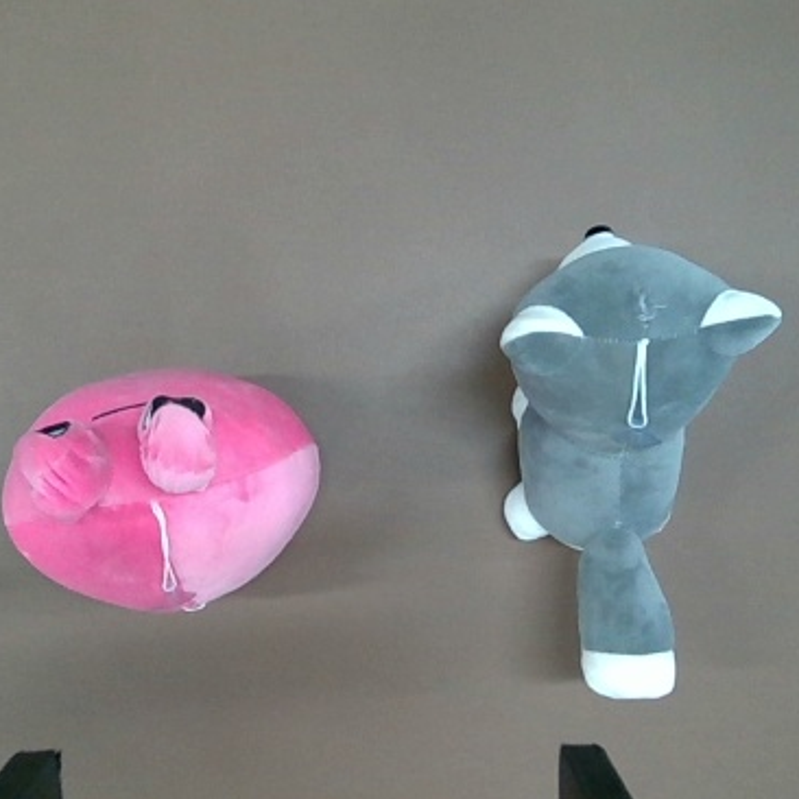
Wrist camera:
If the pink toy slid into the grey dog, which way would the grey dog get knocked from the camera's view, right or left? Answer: right
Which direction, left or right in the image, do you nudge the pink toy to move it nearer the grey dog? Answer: right
